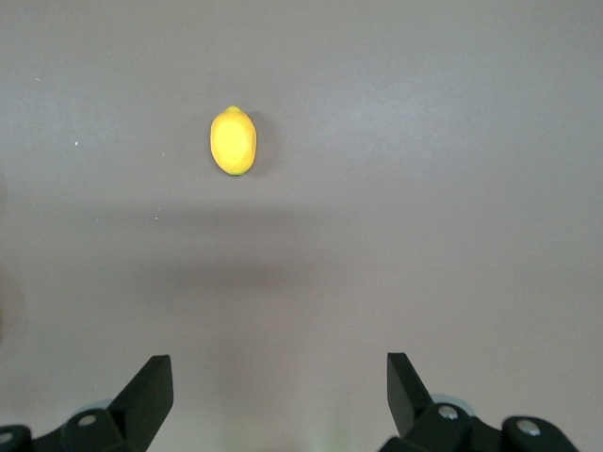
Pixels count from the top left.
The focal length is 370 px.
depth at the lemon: 47 cm.
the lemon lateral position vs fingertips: 8 cm to the left.
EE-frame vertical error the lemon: 15 cm up.
